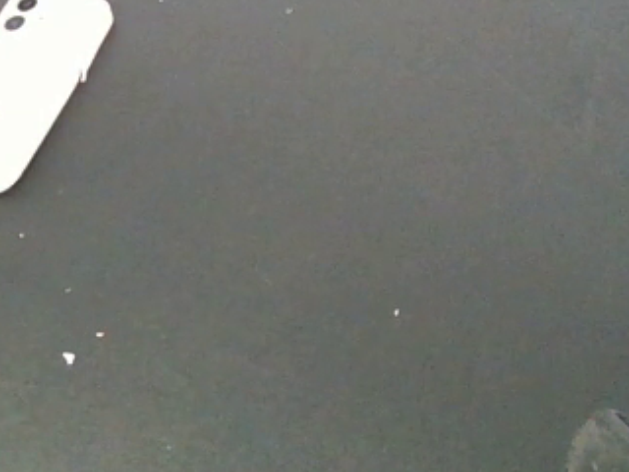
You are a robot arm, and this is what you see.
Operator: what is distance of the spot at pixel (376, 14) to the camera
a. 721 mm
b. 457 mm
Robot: b
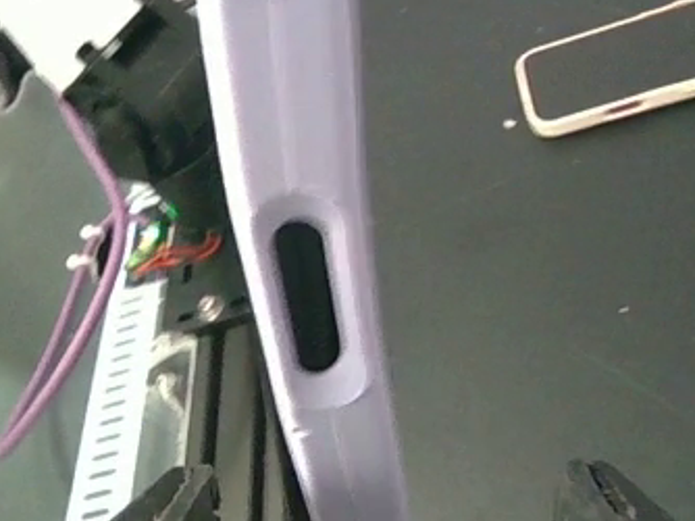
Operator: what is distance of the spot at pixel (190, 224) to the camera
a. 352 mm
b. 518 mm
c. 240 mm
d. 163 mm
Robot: b
